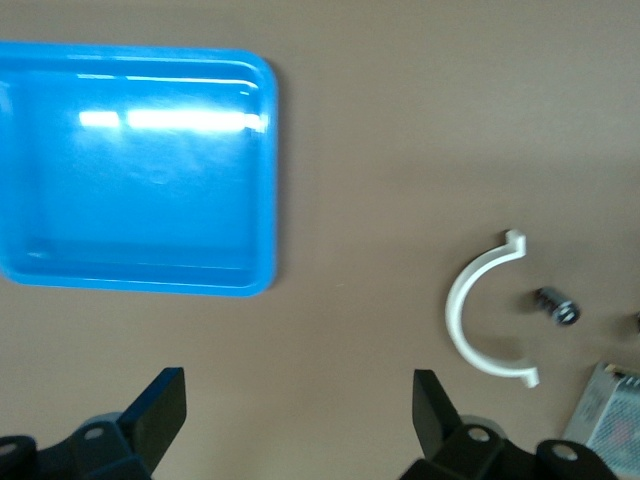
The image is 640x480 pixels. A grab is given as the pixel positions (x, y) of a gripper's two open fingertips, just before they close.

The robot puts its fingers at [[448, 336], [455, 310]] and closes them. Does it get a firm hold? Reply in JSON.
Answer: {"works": false, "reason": "too_narrow"}

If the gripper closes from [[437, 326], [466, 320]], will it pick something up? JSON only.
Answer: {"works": true}

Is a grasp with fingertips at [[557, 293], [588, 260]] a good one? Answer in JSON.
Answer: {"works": false, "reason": "finger_hits_object"}

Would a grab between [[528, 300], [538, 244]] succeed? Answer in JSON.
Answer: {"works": false, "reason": "misses"}

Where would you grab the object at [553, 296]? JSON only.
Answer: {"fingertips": [[538, 320], [569, 288]]}

